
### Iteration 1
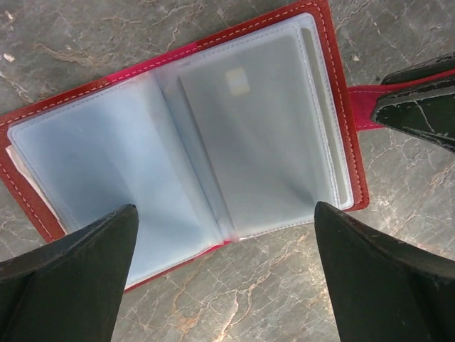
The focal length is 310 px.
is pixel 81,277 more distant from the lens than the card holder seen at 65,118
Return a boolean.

false


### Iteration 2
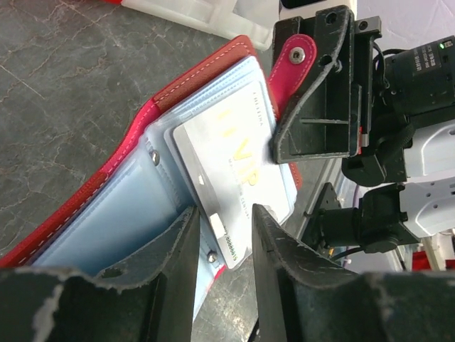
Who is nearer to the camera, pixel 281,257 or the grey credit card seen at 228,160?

pixel 281,257

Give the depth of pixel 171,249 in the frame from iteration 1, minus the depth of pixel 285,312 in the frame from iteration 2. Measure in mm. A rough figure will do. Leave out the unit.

98

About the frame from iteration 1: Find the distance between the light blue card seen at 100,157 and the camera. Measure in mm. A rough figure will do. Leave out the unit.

138

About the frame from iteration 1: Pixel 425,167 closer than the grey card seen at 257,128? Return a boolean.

false

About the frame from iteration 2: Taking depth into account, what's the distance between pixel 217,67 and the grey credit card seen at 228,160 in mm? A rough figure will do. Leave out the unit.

42

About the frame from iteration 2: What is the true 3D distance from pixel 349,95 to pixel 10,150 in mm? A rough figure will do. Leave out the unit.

229

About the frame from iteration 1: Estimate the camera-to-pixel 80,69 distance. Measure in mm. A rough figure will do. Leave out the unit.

133

